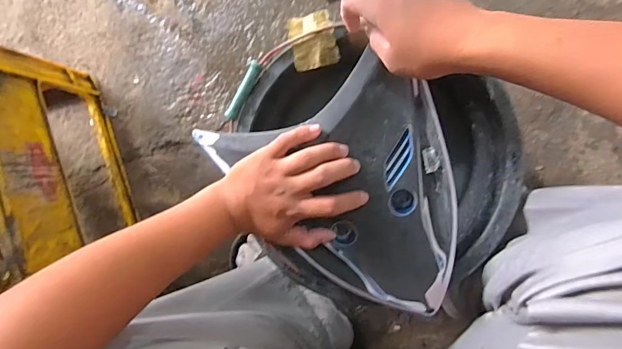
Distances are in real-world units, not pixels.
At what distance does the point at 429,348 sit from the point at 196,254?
473 millimetres

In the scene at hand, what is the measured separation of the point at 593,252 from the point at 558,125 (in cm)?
43.8

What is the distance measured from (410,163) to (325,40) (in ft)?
0.559

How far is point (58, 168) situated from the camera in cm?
63.0

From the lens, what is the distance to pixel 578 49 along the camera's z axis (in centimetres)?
25.3

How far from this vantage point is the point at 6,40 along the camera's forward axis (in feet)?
2.647

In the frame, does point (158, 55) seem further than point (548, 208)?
Yes

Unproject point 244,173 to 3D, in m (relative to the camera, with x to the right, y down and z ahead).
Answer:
(-0.071, -0.001, 0.417)

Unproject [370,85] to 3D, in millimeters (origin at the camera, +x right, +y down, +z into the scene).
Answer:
(61, -92, 405)

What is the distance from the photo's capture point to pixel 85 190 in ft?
2.635

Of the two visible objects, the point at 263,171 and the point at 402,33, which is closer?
the point at 402,33

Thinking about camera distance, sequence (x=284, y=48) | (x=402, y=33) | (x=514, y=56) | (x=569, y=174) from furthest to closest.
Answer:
(x=569, y=174) → (x=284, y=48) → (x=402, y=33) → (x=514, y=56)

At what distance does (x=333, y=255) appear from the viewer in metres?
0.456

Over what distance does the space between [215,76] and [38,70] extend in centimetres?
28.6

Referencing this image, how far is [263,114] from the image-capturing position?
18.94 inches

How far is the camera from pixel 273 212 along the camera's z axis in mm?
408

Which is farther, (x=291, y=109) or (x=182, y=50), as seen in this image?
(x=182, y=50)

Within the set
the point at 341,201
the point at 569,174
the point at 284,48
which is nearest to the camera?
the point at 341,201

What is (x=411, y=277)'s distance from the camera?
43.6 cm

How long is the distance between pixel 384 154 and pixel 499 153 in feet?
0.461

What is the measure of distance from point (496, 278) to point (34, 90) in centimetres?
71.3

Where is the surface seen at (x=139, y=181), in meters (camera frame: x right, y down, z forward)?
(-0.339, 0.014, 0.778)

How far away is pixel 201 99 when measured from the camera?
75.3 centimetres
